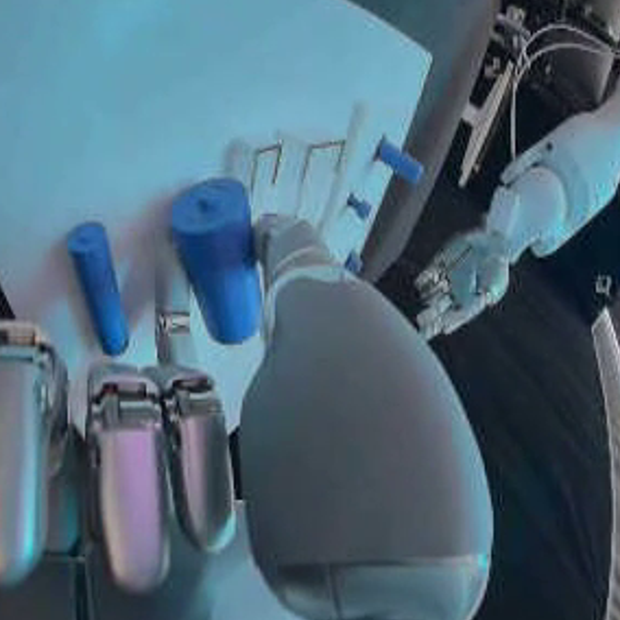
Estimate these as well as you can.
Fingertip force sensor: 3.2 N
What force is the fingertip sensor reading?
3.2 N
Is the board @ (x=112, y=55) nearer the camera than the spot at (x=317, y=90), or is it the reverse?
the board @ (x=112, y=55)
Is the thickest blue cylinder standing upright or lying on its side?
Upright
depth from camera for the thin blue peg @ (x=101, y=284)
8.5 cm
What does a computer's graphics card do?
It processes and produces the images shown on the screen.
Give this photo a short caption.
Robot hand reaching toward blue cylinders
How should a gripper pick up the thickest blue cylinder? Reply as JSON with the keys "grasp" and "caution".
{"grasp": "close the fingers around its sides and lift straight up", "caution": "avoid knocking over the thinner blue cylinder nearby"}
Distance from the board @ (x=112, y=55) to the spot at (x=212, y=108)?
4.8 cm
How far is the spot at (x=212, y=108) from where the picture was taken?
10.9 cm
